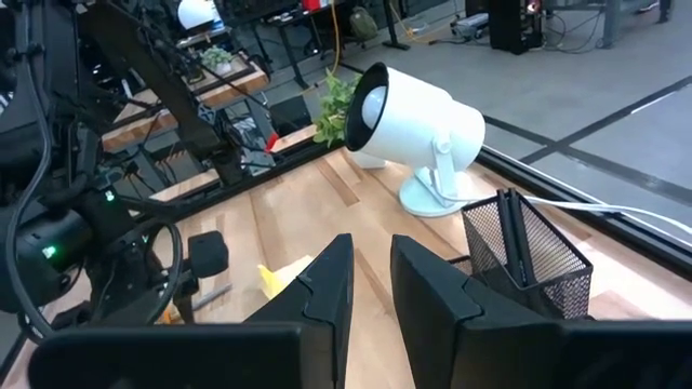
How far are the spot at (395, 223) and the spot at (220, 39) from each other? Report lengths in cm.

Approx. 236.3 cm

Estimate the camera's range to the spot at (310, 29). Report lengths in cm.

Approx. 475.4 cm

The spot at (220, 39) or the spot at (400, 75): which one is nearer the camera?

The spot at (400, 75)

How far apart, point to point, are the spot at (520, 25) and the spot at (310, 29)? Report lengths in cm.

Approx. 273.0 cm

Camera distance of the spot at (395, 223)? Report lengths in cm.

Approx. 48.8 cm

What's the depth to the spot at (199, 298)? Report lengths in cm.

Approx. 47.7 cm

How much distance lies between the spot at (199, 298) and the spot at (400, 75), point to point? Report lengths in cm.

Approx. 38.9 cm

